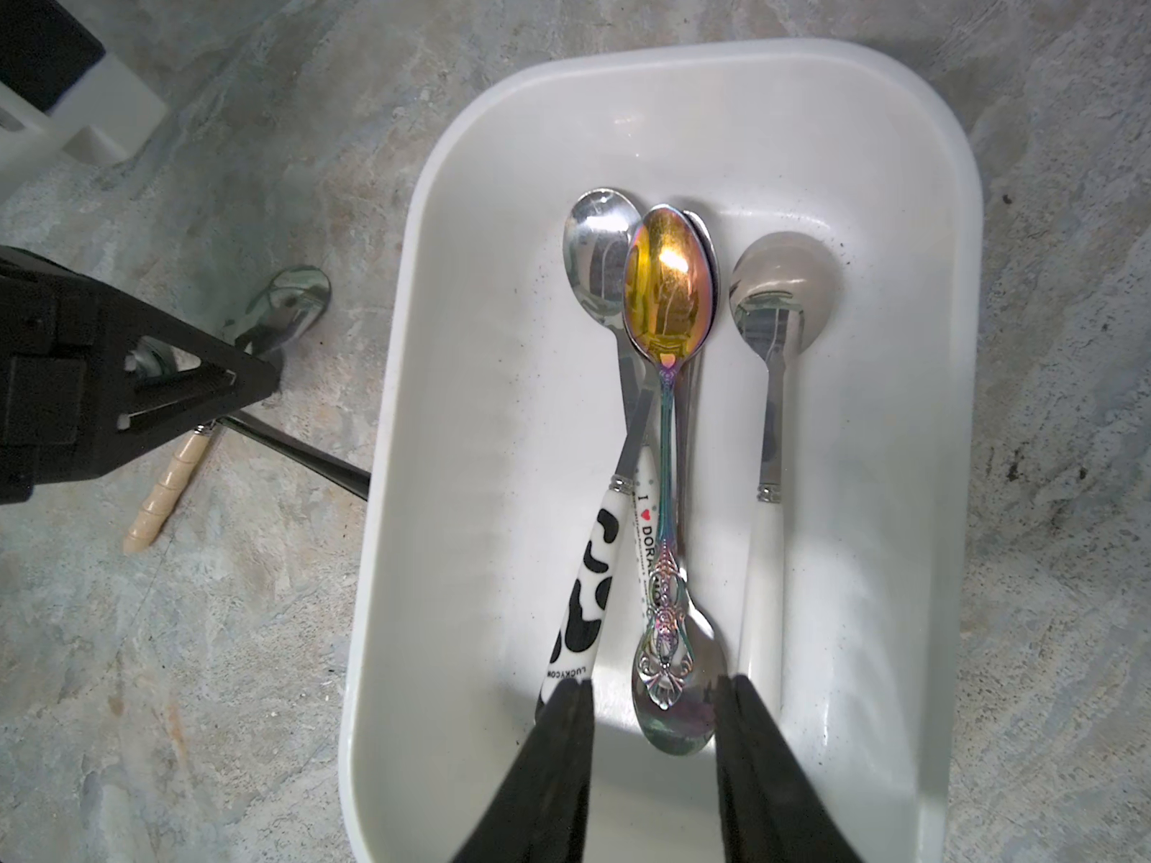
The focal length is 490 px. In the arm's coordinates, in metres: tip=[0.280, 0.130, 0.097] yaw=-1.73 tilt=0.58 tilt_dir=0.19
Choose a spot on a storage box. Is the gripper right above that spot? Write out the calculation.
Storage box: pixel (419, 372)
Going straight down, the gripper lands at: (695, 590)
Offset right in the picture ~ -0.087 m
Offset up in the picture ~ 0.072 m
Picture right, in the arm's axes = (cos(yaw), sin(yaw)) = (cos(-1.73), sin(-1.73)) = (-0.159, -0.987)
Picture up, in the arm's axes = (-sin(yaw), cos(yaw)) = (0.987, -0.159)
Move = offset right * picture right + offset up * picture up = -0.087 * (-0.159, -0.987) + 0.072 * (0.987, -0.159) = (0.085, 0.074) m
Target = tip + move = (0.280, 0.130) + (0.085, 0.074) = (0.365, 0.204) m
Length of the move = sqrt(0.085**2 + 0.074**2) = 0.113 m
Lined up (within 0.02 m)? 0.113 >= 0.02, so no
